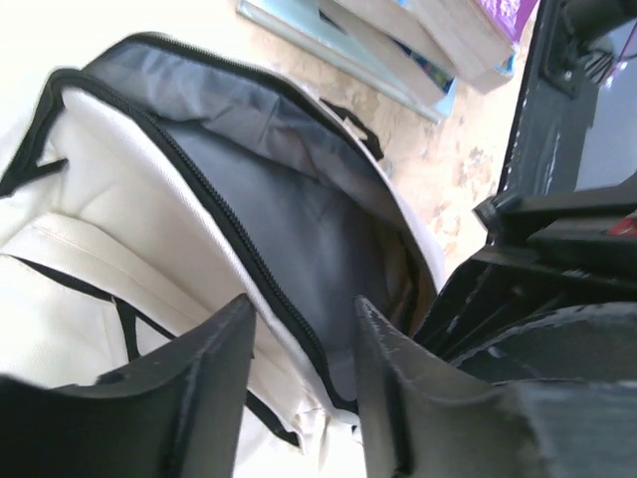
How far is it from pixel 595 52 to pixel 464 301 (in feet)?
1.789

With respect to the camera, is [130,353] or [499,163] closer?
[130,353]

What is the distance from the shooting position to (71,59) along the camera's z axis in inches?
10.00

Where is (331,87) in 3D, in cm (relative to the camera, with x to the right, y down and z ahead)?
(0.6, -13.7, 34.2)

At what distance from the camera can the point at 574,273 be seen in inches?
3.94

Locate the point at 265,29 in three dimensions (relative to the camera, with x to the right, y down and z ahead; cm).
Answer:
(-4.9, -17.6, 31.8)

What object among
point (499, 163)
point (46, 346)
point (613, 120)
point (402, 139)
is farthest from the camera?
point (613, 120)

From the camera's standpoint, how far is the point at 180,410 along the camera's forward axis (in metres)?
0.071

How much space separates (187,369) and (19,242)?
0.186 metres

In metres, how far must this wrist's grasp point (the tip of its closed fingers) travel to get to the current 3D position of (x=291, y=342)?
0.015

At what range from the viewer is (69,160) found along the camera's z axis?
0.221m

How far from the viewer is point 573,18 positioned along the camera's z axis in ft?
1.567

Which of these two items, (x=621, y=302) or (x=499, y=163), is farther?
(x=499, y=163)

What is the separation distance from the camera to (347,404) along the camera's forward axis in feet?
0.508

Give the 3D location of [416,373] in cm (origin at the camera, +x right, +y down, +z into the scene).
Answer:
(1.9, 2.7, 7.8)

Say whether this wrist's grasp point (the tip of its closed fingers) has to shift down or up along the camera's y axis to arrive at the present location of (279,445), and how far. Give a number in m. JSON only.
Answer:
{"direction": "down", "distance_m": 0.112}

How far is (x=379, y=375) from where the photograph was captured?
85 mm

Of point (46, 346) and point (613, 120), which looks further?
point (613, 120)

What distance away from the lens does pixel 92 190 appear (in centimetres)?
22.6

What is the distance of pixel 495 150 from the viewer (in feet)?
1.415

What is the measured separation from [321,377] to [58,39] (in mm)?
275

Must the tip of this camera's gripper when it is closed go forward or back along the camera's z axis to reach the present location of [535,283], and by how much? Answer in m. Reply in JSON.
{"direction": "back", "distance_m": 0.030}

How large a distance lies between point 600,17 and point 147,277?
0.568 m

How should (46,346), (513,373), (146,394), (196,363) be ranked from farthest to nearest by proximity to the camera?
(46,346)
(513,373)
(196,363)
(146,394)

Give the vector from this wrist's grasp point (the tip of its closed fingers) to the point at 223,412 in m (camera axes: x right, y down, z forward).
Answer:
(-0.018, 0.020, -0.047)

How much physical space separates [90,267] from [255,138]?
0.125 m

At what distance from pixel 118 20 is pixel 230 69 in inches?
4.16
